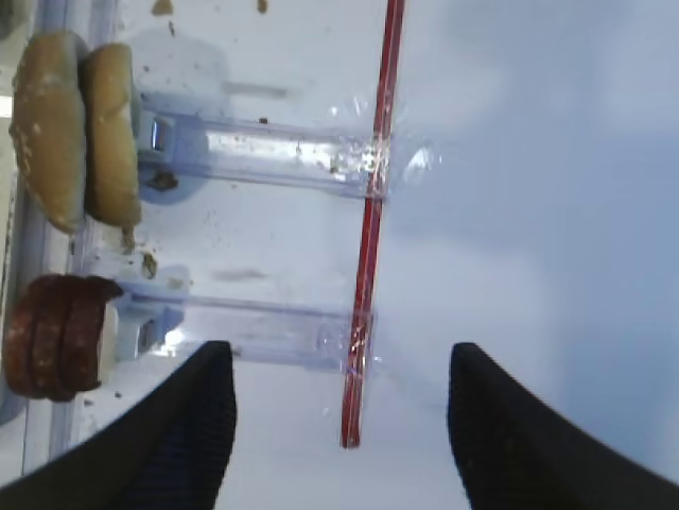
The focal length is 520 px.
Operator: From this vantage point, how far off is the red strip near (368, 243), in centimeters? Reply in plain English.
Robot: The range from the camera to the red strip near (368, 243) is 31.1 centimeters.
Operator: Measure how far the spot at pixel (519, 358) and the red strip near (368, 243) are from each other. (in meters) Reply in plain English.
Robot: The direct distance between the spot at pixel (519, 358) and the red strip near (368, 243) works out to 0.116 meters.
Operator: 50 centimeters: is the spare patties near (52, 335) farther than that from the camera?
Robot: no
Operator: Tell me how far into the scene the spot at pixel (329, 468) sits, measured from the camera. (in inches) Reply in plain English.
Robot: In this image, the depth of the spot at pixel (329, 468) is roughly 12.4 inches.
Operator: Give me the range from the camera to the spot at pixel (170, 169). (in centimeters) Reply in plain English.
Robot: The distance from the camera to the spot at pixel (170, 169) is 30.3 centimeters.
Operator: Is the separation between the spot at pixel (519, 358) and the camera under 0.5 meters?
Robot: yes
